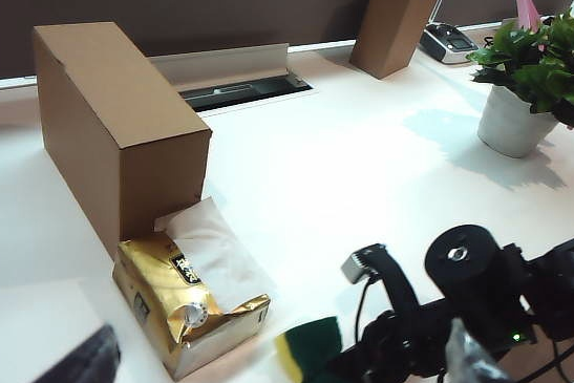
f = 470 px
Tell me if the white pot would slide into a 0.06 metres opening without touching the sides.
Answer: no
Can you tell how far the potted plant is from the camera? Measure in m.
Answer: 0.852 metres
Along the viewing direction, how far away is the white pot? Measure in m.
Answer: 0.964 metres
